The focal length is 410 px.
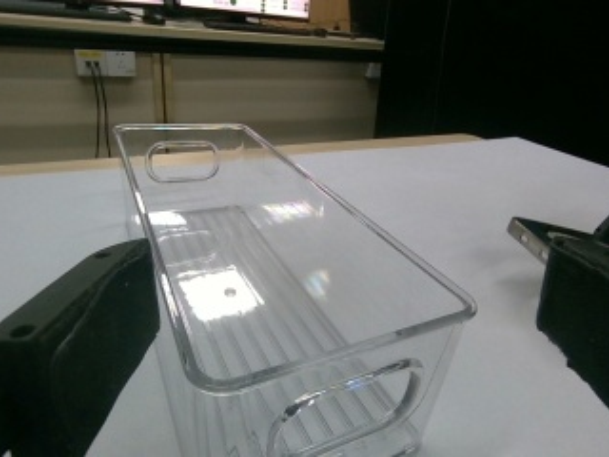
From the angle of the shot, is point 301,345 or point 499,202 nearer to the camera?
point 301,345

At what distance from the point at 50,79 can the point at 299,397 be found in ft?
4.769

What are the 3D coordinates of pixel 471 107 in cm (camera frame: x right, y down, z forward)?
(63.1, -45.8, 155.7)

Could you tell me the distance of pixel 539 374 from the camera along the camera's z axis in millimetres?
219

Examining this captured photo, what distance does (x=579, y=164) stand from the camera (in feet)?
1.939

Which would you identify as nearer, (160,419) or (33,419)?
(33,419)

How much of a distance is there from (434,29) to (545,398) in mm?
1518

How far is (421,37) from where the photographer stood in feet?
4.770

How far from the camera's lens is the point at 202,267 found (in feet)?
0.921

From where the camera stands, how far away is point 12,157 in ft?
4.192

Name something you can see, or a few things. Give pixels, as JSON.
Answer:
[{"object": "clear plastic bin", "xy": [284, 286]}]

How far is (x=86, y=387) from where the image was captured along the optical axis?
69mm

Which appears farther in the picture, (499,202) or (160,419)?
(499,202)

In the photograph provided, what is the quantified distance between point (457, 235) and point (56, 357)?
343mm

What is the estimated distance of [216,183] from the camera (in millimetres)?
343

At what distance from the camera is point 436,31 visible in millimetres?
1461

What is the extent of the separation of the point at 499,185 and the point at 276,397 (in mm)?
446

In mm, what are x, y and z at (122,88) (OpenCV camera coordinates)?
(-604, -465, 1370)
